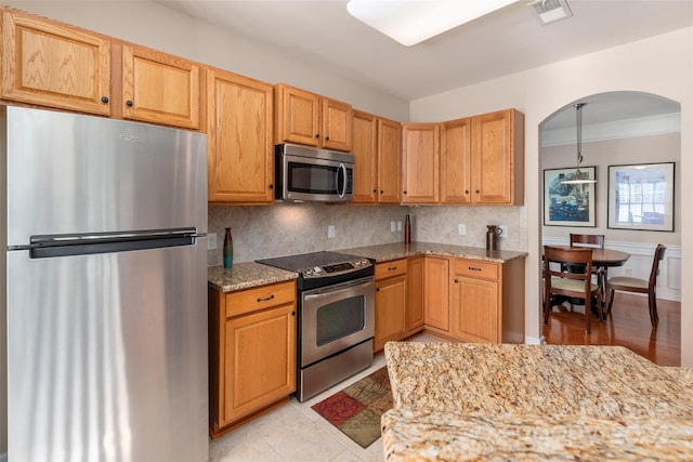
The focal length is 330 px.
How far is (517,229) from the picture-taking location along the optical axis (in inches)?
134

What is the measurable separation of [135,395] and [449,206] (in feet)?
10.9

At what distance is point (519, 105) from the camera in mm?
3330

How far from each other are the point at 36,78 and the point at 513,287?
3599 mm

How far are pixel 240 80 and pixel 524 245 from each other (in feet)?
9.69

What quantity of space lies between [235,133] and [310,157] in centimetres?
58

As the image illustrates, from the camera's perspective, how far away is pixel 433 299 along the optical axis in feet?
11.2

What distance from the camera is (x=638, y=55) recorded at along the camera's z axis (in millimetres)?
2695

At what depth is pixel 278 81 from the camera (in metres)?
2.89

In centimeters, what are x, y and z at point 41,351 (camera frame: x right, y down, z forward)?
(-118, 46, 129)

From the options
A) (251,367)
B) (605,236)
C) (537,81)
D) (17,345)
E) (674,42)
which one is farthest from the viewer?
(605,236)

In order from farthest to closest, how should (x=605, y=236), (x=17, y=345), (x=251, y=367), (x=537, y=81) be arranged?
(x=605, y=236) → (x=537, y=81) → (x=251, y=367) → (x=17, y=345)

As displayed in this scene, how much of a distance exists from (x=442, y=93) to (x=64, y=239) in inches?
150

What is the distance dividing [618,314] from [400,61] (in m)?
4.25

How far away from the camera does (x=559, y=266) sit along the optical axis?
218 inches

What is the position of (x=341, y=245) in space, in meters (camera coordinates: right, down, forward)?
(-0.05, 0.15, 3.45)

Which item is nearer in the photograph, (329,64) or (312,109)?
(312,109)

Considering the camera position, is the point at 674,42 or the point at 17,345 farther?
the point at 674,42

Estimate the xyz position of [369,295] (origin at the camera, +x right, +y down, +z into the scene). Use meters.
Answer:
(0.19, 0.54, 2.78)

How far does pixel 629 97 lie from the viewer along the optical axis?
409cm

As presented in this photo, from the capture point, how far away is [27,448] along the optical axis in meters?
1.29

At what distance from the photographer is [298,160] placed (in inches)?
97.7

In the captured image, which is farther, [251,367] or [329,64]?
[329,64]
